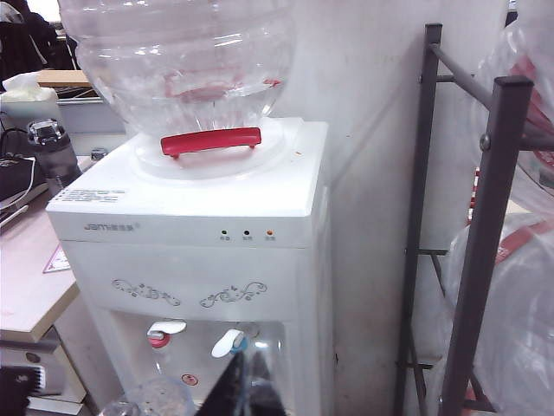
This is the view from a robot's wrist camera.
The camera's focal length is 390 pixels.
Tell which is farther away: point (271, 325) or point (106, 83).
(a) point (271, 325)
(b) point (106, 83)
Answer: a
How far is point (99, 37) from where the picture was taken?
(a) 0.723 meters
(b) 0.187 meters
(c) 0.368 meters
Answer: c
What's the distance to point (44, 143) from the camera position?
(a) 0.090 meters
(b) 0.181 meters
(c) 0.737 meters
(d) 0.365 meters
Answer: c
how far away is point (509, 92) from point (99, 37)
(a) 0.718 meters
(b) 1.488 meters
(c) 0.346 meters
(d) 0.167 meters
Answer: c
